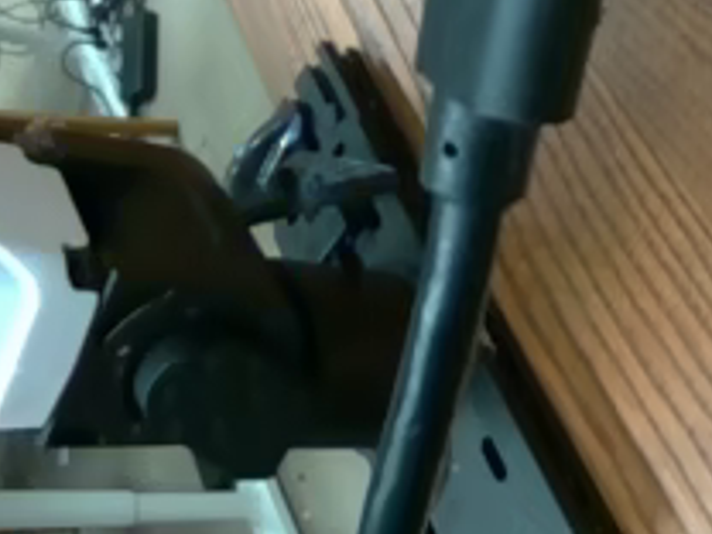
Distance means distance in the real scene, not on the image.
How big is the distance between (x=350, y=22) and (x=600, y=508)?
24.5 cm

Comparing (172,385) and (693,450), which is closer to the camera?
(172,385)

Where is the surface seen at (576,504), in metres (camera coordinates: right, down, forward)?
(0.069, 0.074, 0.342)

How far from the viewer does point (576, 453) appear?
36.6 cm

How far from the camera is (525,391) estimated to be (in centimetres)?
38.7

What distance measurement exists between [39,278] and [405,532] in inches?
8.18

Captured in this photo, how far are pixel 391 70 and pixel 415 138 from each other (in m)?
0.037

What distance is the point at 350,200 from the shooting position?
415 mm

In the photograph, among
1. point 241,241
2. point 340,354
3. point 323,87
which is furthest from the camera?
point 323,87

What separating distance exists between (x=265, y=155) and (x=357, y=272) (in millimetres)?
117

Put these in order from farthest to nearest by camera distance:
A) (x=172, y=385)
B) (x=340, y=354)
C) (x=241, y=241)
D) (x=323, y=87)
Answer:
(x=323, y=87) > (x=340, y=354) > (x=241, y=241) > (x=172, y=385)

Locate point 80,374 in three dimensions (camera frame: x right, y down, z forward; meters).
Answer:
(-0.073, 0.029, 0.297)

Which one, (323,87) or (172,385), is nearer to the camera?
(172,385)

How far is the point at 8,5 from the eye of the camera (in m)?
3.364

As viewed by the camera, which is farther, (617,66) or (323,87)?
(323,87)

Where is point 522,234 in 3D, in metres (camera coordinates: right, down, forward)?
(0.060, -0.012, 0.396)

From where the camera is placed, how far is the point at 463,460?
0.370m

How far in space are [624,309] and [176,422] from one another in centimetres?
14.6

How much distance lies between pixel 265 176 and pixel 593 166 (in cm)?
15.6

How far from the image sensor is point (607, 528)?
352 millimetres

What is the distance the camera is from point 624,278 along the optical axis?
357 millimetres

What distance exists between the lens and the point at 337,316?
35.6 centimetres

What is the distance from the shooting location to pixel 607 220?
1.197 feet
